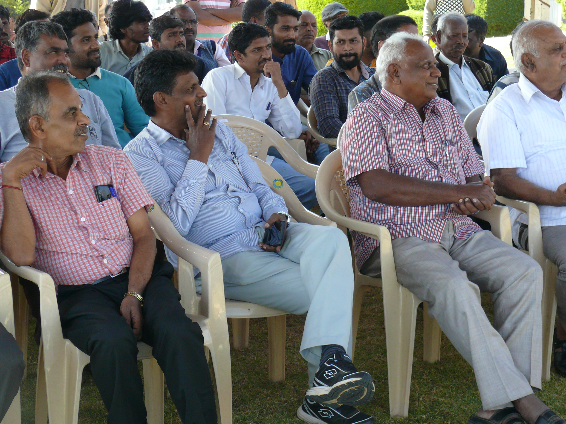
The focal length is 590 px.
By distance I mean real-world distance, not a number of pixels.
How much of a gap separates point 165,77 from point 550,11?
45.8ft

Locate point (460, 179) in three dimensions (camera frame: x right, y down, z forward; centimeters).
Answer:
(81, -15, 268)

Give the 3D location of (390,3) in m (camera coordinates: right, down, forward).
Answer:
(2.79, -5.41, 15.21)

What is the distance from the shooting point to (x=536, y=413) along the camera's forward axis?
2.00 meters

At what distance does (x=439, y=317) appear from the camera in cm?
222

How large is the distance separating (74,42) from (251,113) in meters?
1.26

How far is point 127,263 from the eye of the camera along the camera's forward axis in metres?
2.14

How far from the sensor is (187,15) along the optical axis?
530 cm

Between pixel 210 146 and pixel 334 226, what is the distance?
61 cm

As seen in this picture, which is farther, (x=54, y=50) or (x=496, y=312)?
(x=54, y=50)

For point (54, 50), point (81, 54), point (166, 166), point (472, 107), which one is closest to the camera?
point (166, 166)

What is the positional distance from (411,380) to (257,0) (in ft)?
15.4

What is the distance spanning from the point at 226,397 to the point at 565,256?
1522 mm

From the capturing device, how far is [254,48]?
13.7 feet

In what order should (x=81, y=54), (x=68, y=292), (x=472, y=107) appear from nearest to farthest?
(x=68, y=292) → (x=81, y=54) → (x=472, y=107)

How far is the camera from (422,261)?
7.46 feet

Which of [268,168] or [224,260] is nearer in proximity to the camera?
[224,260]

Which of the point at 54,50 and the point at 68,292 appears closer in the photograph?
the point at 68,292

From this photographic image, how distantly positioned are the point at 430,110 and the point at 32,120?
65.9 inches

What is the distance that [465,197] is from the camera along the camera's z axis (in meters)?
2.46

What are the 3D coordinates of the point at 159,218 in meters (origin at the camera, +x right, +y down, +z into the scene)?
(-0.48, 0.02, 2.30)

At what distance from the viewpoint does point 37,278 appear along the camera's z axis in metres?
1.81

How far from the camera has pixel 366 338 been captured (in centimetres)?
298
